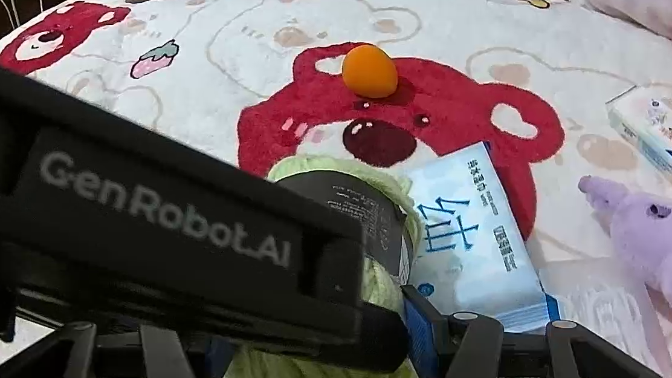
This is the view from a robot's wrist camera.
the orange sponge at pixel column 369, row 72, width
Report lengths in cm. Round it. 4
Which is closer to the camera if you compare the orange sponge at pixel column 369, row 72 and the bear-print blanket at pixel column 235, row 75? orange sponge
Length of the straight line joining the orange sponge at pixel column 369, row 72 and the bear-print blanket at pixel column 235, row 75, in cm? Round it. 14
